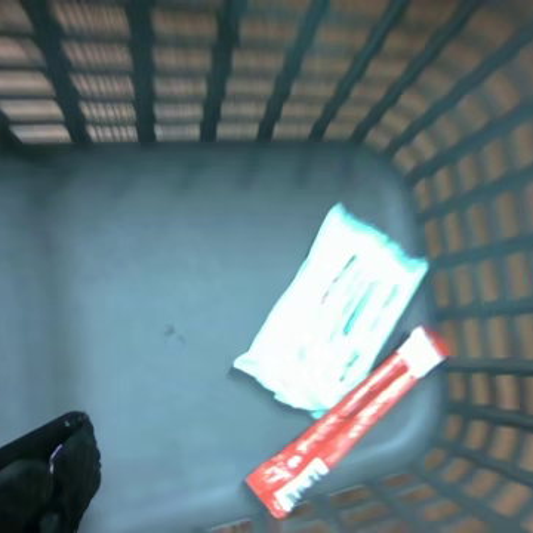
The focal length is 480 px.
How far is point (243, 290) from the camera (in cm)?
30.2
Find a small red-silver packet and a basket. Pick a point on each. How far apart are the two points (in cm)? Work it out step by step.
Small red-silver packet: pixel (292, 471), depth ~ 28.8 cm
Basket: pixel (114, 147), depth ~ 28.8 cm
Offset across the image ~ 22.2 cm
Depth offset = 28.8 - 28.8 = 0.0 cm
Total distance = sqrt(offset across the image**2 + depth offset**2) = sqrt(22.2**2 + 0.0**2) = 22.2 cm
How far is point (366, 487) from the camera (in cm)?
30.0
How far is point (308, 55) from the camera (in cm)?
24.1
